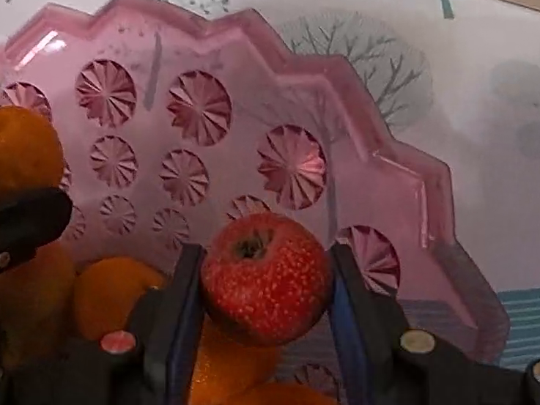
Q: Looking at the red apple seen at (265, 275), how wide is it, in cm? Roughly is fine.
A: 3 centimeters.
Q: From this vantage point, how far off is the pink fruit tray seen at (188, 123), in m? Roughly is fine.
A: 0.17 meters.
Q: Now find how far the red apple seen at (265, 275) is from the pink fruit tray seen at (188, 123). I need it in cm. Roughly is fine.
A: 9 centimeters.
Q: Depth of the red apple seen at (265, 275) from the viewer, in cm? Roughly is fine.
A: 10 centimeters.
